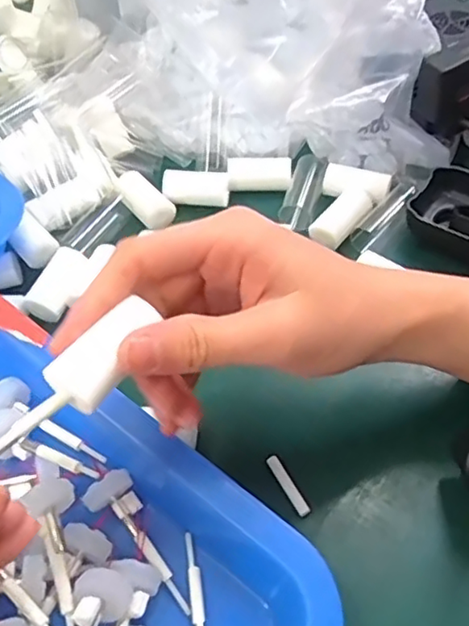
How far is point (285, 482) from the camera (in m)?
0.28
